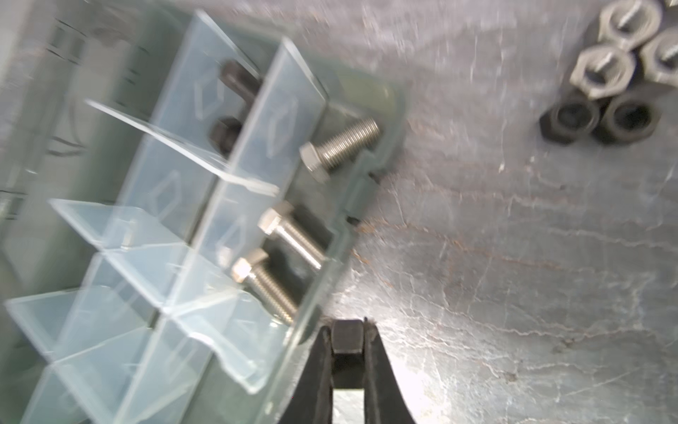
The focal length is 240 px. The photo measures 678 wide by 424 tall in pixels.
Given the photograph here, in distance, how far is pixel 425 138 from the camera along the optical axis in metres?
0.15

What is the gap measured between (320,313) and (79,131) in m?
0.31

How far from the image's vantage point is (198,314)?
13.1 cm

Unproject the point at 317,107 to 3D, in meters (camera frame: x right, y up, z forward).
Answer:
(-0.021, 0.061, 0.164)

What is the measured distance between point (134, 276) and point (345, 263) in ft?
0.40

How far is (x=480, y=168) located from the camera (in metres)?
0.14

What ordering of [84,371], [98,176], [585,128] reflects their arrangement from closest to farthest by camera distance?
[585,128] < [84,371] < [98,176]

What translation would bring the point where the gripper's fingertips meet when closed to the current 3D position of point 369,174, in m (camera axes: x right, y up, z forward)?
(0.012, 0.064, 0.024)

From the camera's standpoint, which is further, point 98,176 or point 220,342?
point 98,176

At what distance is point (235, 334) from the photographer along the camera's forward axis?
13.1cm

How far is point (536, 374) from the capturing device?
0.13 m

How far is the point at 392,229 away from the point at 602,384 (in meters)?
0.12

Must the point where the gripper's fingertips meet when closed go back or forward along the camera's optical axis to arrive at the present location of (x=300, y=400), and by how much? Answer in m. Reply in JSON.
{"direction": "back", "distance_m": 0.034}

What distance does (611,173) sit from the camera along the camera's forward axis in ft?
0.41

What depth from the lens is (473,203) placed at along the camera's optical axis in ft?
0.47

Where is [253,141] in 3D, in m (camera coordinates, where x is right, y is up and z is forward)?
(-0.050, 0.031, 0.126)

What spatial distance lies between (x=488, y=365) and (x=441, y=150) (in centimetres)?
11.8

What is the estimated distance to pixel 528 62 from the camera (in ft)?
0.46

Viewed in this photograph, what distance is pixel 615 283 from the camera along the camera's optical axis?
12.1 cm

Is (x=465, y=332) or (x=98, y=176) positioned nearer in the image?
(x=465, y=332)

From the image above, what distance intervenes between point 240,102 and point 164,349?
15.9cm

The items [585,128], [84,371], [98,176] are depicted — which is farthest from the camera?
[98,176]

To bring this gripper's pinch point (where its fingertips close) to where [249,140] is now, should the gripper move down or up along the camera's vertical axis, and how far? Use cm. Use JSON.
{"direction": "up", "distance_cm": 8.1}

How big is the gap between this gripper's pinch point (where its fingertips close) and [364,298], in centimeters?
6.2

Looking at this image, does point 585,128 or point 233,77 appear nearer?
point 585,128

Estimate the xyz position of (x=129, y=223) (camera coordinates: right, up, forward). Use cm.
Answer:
(-13.8, -1.2, 15.1)

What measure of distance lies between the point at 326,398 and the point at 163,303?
0.11 metres
